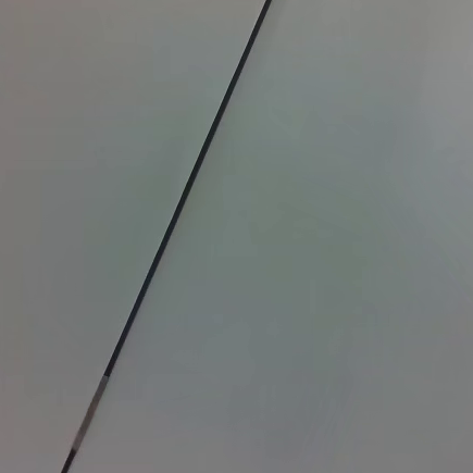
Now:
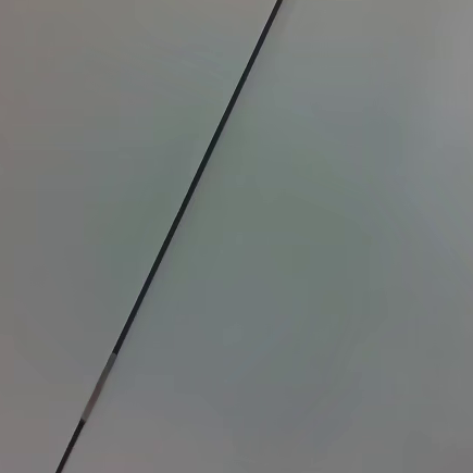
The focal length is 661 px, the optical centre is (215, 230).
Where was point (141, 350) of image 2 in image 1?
[140, 357]
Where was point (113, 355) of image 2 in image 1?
[113, 358]
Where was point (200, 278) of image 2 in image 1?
[197, 283]
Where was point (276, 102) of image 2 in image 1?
[268, 103]
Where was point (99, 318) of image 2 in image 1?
[96, 326]
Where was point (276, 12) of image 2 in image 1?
[266, 12]
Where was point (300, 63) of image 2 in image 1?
[291, 63]
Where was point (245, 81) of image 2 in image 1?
[236, 82]
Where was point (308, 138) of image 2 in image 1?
[301, 139]
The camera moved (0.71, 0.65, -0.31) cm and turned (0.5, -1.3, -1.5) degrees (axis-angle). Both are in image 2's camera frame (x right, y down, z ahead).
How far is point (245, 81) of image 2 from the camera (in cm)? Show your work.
In image 1: (236, 82)
Lens distortion: small
Without the rotation = (236, 82) rotated by (-0.5, 1.3, 1.5) degrees = (255, 89)
Parallax in x = 255 - 245 = 10 px
Pixels from centre = 255 - 215 = 40 px
Depth = (focal length × move right - pixels from centre × move ahead) / parallax = (661 × 0.71 - 40 × (-0.31)) / 10 = (469.31 - (-12.4)) / 10 = 481.71 / 10 = 48.2 cm
